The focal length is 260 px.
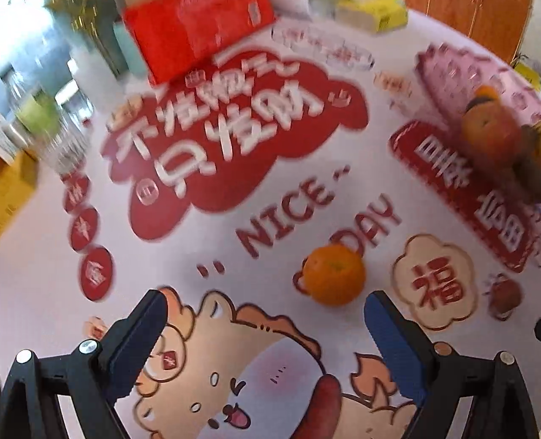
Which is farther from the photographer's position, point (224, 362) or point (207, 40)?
point (207, 40)

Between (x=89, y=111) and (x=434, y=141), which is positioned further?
(x=89, y=111)

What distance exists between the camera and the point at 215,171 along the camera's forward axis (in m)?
0.260

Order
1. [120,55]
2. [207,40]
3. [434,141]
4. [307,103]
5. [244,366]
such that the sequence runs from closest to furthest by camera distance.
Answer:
[244,366], [434,141], [307,103], [207,40], [120,55]

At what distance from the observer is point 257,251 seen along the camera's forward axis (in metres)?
0.216

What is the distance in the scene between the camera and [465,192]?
0.700 ft

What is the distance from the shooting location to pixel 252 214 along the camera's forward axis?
0.232 metres

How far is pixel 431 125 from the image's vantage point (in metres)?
0.257

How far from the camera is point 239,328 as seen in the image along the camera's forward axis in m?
0.189

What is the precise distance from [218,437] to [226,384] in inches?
1.96

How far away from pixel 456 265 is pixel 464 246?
0.076 feet

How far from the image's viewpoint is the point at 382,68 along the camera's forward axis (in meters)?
0.316

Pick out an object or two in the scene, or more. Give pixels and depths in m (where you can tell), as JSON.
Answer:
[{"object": "yellow box", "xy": [7, 198]}, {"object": "small dark red fruit", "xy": [505, 295]}, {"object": "yellow tissue pack", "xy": [374, 11]}, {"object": "pink tray", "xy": [455, 63], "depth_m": 0.240}, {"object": "loose mandarin", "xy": [334, 274], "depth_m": 0.166}, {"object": "red carton", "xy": [197, 21], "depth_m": 0.302}]

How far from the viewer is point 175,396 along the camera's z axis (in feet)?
0.546

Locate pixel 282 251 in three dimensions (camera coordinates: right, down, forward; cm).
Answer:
(1.0, 2.7, 21.3)

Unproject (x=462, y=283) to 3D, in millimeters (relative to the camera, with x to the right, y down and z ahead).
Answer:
(168, 55, 177)

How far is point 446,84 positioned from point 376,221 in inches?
8.79

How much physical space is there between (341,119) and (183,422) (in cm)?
33.9
